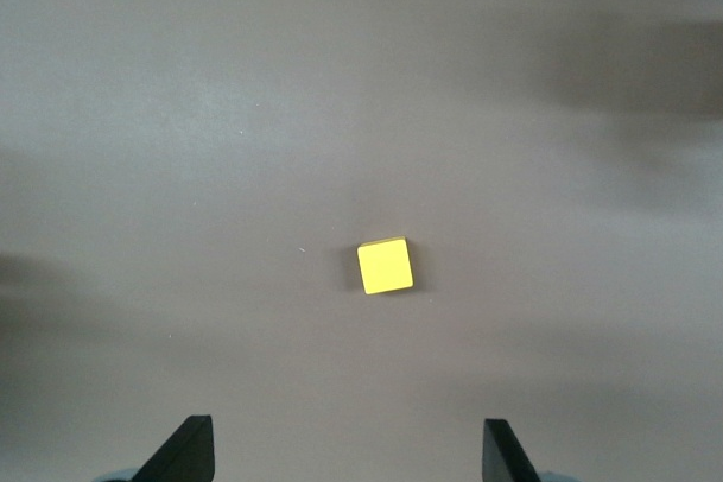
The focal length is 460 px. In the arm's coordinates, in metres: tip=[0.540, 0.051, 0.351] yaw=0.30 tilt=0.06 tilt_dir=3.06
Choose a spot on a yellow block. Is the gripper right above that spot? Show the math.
Yellow block: pixel (386, 267)
Where the gripper would land: (384, 292)
Gap right in the image ~ 0.002 m
Gap up in the image ~ 0.027 m
Image right, in the arm's axes = (cos(yaw), sin(yaw)) = (cos(0.30), sin(0.30)) = (0.955, 0.296)
Image up, in the arm's axes = (-sin(yaw), cos(yaw)) = (-0.296, 0.955)
Move = gap right * image right + gap up * image up = 0.002 * (0.955, 0.296) + 0.027 * (-0.296, 0.955) = (-0.006, 0.026) m
New position = tip + move = (0.540, 0.051) + (-0.006, 0.026) = (0.534, 0.077) m
Distance to move = sqrt((-0.006)**2 + 0.026**2) = 0.027 m
Lined up (within 0.02 m)? 0.027 >= 0.02, so no
